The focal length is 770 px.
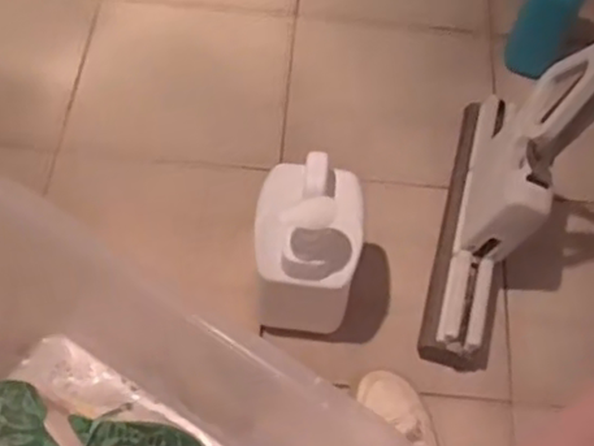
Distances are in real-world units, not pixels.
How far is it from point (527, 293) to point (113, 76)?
648 mm

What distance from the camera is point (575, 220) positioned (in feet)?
3.338

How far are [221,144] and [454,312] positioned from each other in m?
0.407

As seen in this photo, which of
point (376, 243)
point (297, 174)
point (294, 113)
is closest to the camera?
point (297, 174)

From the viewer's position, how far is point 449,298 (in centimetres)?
89.4

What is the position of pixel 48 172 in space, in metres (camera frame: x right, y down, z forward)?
(-0.328, -0.065, 1.032)

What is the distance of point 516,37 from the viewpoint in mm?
1130

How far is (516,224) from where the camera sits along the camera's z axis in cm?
84.5

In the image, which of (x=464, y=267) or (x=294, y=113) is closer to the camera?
(x=464, y=267)

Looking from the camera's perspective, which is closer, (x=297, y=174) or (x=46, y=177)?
(x=297, y=174)

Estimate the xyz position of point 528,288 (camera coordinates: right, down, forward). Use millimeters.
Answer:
(295, 84, 984)

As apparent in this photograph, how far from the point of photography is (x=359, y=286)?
93.6 cm

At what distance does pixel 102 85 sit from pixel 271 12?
0.920 ft

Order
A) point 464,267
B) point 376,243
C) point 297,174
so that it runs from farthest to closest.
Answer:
point 376,243
point 464,267
point 297,174

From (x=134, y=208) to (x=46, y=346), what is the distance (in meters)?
0.253

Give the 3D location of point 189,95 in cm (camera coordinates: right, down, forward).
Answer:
(-15.4, -17.9, 112.3)

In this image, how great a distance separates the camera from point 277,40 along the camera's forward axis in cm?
117.4

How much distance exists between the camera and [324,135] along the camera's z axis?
108.7cm

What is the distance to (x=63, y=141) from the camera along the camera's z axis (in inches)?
41.69

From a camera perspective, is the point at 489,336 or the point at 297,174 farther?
the point at 489,336

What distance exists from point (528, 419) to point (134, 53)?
746mm

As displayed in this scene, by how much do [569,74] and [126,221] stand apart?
0.557 m

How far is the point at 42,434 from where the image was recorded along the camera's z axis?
0.722 meters
